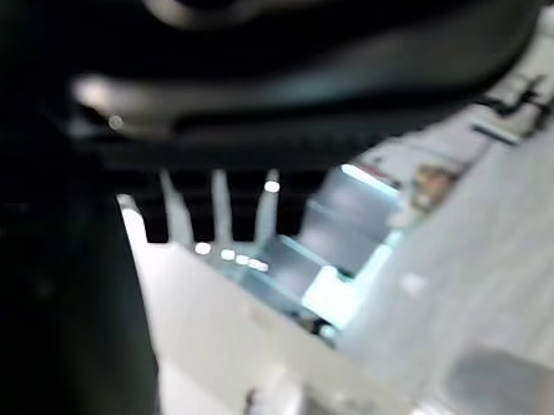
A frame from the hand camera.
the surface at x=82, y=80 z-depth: 5.0 centimeters.
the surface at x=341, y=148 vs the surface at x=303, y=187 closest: The surface at x=341, y=148.
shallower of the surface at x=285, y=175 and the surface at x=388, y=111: The surface at x=388, y=111.
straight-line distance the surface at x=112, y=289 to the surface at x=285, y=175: 7.6 centimeters.
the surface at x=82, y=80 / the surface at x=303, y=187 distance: 9.3 centimeters.
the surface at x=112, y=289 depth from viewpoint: 5.9 centimeters.
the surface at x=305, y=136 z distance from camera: 6.4 centimeters.
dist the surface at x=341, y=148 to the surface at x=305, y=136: 0.9 centimeters.
